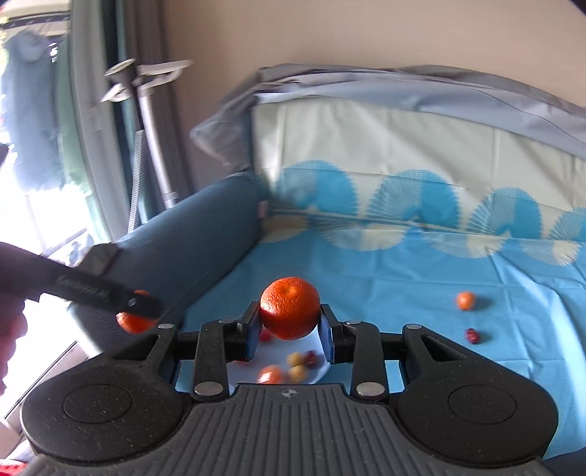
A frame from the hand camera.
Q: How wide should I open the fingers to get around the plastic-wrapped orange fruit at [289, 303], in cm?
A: ~2.7 cm
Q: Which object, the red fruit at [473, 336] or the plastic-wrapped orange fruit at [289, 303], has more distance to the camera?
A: The red fruit
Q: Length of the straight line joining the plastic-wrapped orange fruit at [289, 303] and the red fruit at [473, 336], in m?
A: ~0.417 m
